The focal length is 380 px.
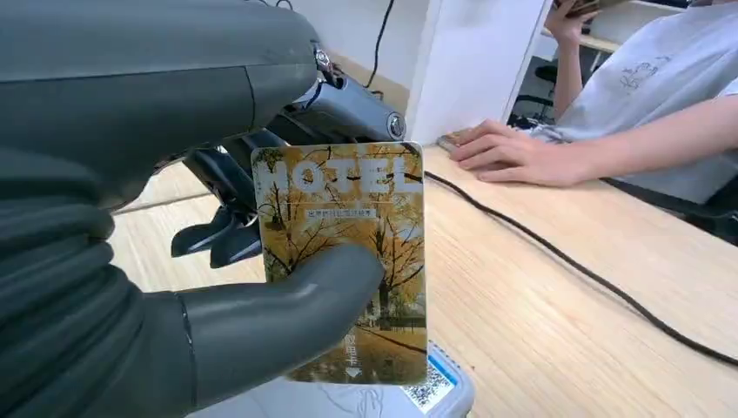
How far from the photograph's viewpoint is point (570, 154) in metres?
0.437

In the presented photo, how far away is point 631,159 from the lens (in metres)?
0.438

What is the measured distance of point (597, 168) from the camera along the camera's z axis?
1.438 feet

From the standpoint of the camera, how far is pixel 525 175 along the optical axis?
42.8 centimetres

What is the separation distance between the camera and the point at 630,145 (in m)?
0.438

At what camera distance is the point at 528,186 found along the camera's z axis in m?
0.437

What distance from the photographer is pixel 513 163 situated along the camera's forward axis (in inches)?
17.14
